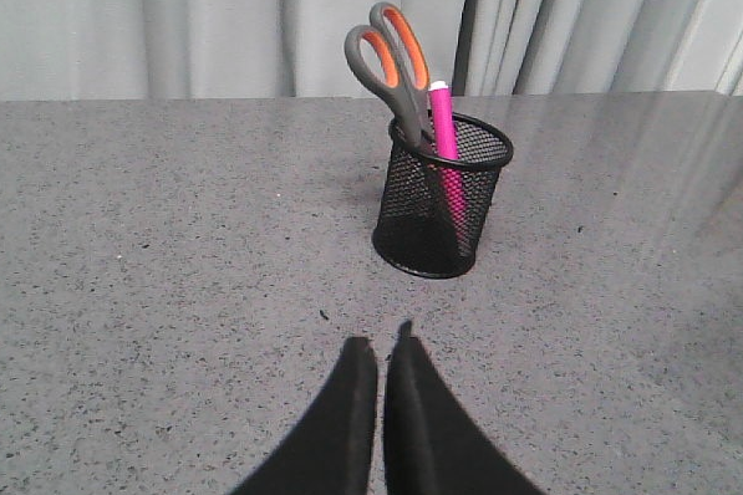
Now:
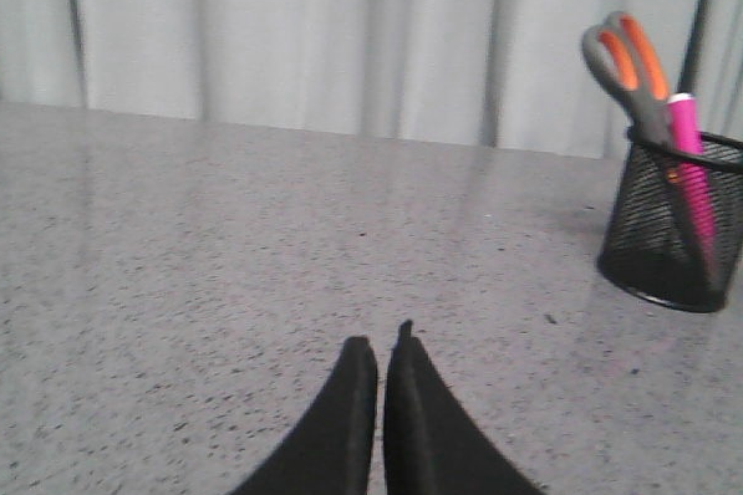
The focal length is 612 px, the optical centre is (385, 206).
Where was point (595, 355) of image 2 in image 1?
hidden
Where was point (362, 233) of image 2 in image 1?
[146, 243]
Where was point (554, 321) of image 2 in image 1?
[327, 317]
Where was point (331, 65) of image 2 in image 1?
[98, 32]
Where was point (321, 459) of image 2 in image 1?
on the gripper
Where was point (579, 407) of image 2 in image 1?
hidden
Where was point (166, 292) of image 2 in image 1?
out of view
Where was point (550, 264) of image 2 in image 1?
[331, 247]
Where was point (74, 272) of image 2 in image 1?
out of view
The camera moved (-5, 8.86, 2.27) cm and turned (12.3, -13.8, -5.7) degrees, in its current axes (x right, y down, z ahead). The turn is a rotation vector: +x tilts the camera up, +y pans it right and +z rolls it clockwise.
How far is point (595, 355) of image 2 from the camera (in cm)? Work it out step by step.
Same point in image 1: hidden, so can't triangulate
Depth by eye ≈ 31.8 cm
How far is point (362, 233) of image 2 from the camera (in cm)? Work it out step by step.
Same point in image 1: (146, 243)
Lens distortion: small
Without the rotation = (146, 243) rotated by (-12.3, 13.8, 5.7) degrees = (291, 356)
Shift in y = 356 - 233 = 123 px
Pixels from centre = 356 - 206 = 150 px
Depth = (focal length * move down - pixels from centre * move ahead) / shift = (612 * 8.86 - 150 * 2.27) / 123 = (5422.32 - 340.5) / 123 = 5081.82 / 123 = 41.3 cm
